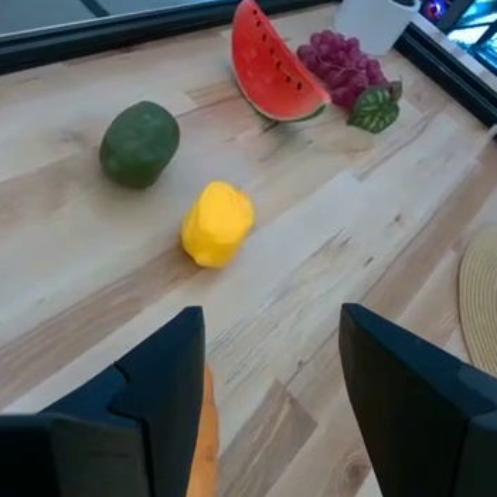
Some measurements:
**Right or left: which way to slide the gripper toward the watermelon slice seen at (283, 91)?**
right

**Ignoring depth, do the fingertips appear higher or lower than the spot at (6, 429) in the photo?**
higher

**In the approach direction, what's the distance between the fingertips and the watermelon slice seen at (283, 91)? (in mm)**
365 mm

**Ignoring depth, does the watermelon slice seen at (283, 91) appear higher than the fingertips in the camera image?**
yes

